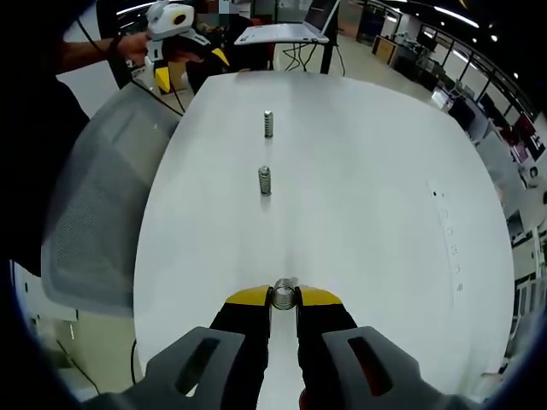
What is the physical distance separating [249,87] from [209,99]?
11.5 centimetres

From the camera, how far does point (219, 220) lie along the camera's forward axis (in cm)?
25.2

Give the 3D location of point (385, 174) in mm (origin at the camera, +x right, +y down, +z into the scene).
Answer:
(202, -66, 303)

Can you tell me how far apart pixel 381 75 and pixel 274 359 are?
13.207 ft

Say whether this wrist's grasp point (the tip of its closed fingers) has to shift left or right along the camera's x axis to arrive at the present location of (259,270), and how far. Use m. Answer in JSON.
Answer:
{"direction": "left", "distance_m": 0.031}

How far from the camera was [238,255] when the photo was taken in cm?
23.2

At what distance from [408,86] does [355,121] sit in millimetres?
3946

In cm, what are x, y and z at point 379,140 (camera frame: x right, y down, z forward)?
(22.4, -15.5, 34.6)

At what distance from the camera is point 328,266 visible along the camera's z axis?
0.756ft

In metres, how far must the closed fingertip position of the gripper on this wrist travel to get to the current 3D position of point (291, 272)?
0.103

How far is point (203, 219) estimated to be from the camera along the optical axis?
9.91 inches

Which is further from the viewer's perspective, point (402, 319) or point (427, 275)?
point (427, 275)

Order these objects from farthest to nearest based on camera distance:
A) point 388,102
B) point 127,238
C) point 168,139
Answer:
point 388,102
point 168,139
point 127,238

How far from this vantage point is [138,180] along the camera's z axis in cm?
28.7

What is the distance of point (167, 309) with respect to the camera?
191mm

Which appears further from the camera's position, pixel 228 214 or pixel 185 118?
pixel 185 118

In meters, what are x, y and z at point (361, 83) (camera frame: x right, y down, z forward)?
(0.290, -0.450, 0.486)

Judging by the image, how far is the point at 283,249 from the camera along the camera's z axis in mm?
238

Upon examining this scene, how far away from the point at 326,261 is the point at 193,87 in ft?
4.141

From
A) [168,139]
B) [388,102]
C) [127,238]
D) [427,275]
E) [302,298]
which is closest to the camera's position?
[302,298]

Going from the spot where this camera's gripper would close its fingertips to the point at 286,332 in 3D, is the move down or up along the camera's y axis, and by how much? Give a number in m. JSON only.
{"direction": "down", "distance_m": 0.095}

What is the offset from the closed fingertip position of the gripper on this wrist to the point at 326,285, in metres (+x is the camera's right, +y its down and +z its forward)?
(0.056, 0.040, 0.093)

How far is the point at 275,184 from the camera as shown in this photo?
28.1cm

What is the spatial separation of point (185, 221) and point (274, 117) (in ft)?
0.905

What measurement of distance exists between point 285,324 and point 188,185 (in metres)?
0.258

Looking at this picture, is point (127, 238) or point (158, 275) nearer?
point (158, 275)

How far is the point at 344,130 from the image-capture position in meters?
0.349
